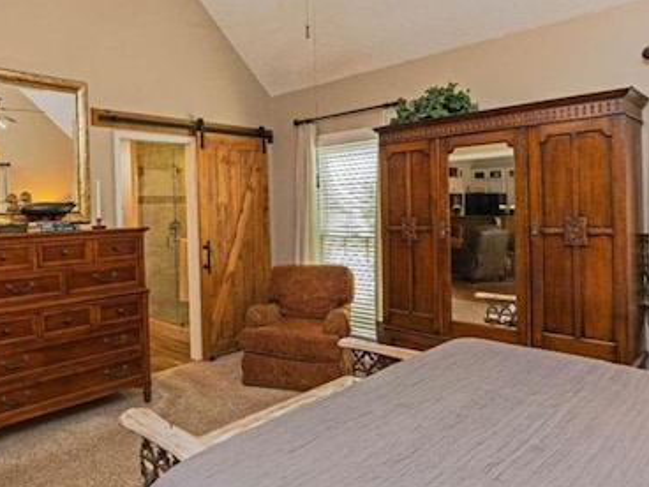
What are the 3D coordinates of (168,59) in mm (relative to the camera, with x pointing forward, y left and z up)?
(4285, 1480, 1747)

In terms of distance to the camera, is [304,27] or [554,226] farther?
[304,27]

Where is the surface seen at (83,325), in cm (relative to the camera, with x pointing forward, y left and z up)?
(316, 169, -58)

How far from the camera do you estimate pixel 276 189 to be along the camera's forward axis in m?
5.54

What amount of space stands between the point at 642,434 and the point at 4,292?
3.12 meters

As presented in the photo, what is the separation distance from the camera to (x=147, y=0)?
4.07 meters

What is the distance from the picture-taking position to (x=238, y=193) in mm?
5069

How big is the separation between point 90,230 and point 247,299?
2.27m

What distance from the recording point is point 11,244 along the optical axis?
2.78 meters

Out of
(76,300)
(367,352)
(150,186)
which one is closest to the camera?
(367,352)

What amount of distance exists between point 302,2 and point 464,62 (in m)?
1.48

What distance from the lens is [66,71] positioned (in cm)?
348

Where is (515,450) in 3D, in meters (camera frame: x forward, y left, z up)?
(1.39, -0.47, -0.53)

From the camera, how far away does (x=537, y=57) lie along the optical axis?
155 inches

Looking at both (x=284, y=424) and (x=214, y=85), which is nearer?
(x=284, y=424)

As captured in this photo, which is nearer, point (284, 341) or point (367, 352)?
point (367, 352)

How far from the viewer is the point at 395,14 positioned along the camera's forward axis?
4.11 metres

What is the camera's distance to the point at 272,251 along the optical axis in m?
5.59

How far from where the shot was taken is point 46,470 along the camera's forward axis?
2.57m

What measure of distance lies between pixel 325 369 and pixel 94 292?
184cm

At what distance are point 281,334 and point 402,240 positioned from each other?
1.20 metres

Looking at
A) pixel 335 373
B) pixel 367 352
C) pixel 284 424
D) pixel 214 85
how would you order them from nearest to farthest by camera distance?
pixel 284 424 < pixel 367 352 < pixel 335 373 < pixel 214 85

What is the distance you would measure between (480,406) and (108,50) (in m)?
3.79
